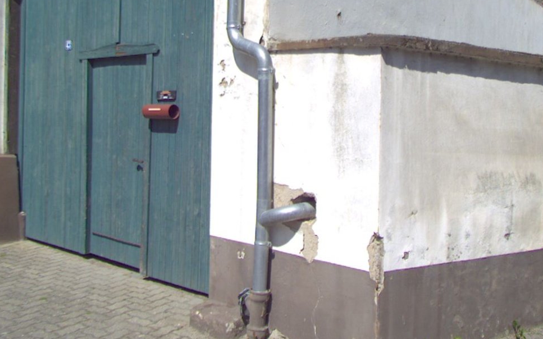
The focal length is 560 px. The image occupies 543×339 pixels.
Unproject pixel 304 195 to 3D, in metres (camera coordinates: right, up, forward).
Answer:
(0.22, -0.16, 3.77)

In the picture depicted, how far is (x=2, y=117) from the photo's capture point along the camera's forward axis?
671cm

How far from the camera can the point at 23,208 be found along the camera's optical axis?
269 inches

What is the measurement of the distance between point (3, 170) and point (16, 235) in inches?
30.0

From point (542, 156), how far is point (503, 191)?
1.72 ft

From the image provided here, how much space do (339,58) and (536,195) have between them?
70.7 inches

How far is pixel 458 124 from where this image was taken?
3.60 m

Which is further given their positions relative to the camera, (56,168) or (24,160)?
(24,160)

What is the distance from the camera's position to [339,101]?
346 cm

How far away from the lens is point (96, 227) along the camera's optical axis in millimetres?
5928

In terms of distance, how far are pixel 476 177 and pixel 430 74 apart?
0.75 meters

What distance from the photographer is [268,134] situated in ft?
12.2

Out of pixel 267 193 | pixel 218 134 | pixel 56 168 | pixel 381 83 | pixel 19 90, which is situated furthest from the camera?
pixel 19 90

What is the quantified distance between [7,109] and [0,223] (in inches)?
51.0

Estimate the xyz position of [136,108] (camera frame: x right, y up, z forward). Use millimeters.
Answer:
(-1294, 571, 5381)

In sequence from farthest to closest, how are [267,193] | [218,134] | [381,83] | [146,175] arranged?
[146,175] > [218,134] > [267,193] > [381,83]

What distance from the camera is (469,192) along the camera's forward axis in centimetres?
362

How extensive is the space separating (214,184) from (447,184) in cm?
171

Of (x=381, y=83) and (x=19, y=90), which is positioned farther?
(x=19, y=90)

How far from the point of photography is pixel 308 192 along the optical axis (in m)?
3.79

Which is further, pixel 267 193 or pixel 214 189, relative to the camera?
pixel 214 189

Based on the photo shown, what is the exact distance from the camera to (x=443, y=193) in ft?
11.6

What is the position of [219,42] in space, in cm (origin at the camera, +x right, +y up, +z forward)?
(-39, 92, 417)
